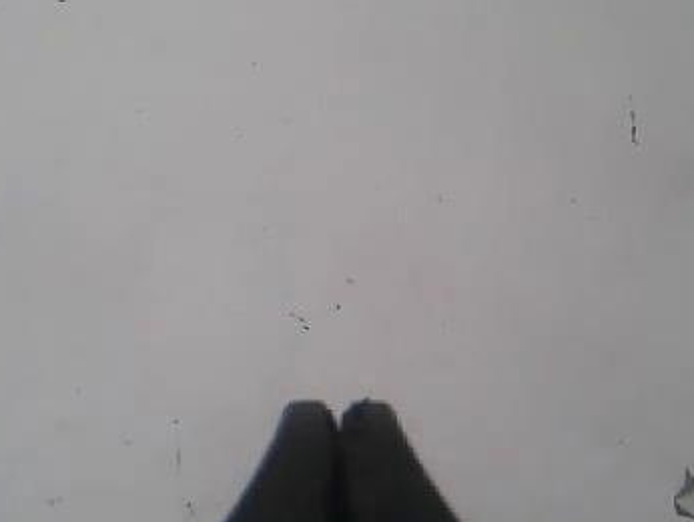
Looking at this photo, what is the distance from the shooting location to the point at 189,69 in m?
0.41

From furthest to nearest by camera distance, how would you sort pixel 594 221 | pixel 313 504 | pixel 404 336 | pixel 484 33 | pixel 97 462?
pixel 484 33 > pixel 594 221 > pixel 404 336 > pixel 97 462 > pixel 313 504

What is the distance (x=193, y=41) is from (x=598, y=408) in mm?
227

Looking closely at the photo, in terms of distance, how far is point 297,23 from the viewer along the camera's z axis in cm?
45.5

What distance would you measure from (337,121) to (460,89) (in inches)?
2.84

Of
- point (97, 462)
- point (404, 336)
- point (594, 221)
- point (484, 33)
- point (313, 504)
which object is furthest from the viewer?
point (484, 33)

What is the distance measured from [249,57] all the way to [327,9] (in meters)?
0.07

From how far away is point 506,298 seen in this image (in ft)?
1.16

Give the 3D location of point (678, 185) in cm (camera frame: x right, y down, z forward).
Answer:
(14.4, -3.3, 43.4)

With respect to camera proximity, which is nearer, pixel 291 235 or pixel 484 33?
pixel 291 235

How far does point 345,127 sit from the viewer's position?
1.327 feet

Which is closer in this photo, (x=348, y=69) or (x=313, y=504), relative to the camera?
(x=313, y=504)

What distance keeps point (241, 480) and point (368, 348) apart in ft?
0.22

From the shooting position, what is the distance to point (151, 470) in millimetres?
268

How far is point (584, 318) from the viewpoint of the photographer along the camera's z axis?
35.7cm

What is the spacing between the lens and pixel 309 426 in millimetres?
110

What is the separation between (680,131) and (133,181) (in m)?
0.26

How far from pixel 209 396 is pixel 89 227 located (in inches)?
3.06

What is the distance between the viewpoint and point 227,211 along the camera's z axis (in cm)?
35.0

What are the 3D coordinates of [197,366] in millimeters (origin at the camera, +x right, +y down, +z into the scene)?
(-45, 31, 297)

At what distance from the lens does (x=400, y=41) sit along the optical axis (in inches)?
18.32

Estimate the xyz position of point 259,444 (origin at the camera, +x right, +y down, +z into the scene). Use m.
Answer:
(-0.025, 0.052, 0.283)

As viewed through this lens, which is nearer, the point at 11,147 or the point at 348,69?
the point at 11,147
